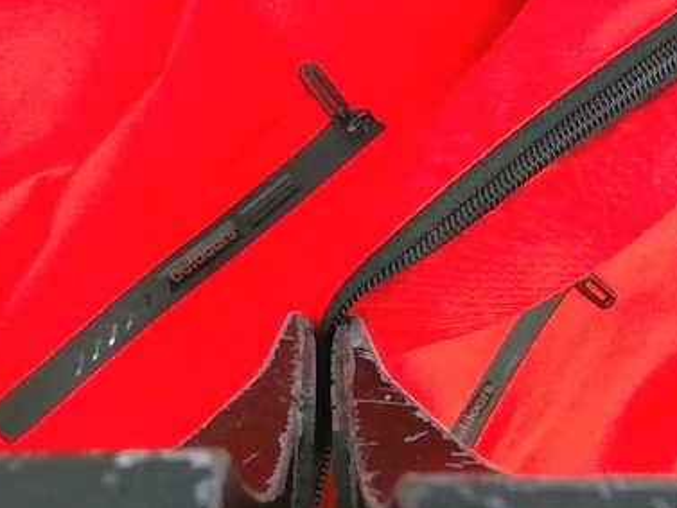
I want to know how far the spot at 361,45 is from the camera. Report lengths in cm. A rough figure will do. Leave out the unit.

28

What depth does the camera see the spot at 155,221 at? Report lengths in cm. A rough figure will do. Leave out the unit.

27

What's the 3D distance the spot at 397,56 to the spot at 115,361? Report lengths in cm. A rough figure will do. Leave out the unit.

16

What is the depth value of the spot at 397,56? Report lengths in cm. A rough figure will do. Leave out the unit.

28

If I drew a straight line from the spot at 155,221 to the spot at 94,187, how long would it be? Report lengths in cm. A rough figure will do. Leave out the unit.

3

